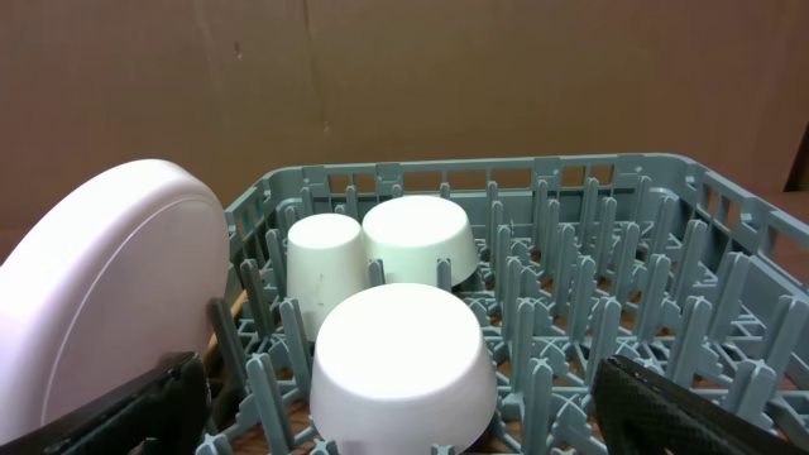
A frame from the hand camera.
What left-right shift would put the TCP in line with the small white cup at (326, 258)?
Looks like 0.055 meters to the left.

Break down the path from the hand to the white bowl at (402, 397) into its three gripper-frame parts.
0.000 meters to the right, 0.088 meters down and 0.076 meters forward in the hand's frame.

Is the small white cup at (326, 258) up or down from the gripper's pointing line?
In the end effector's frame, pointing straight at the small white cup at (326, 258) requires the gripper to move down.

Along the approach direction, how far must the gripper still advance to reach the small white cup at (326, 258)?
About 0.190 meters along the axis.

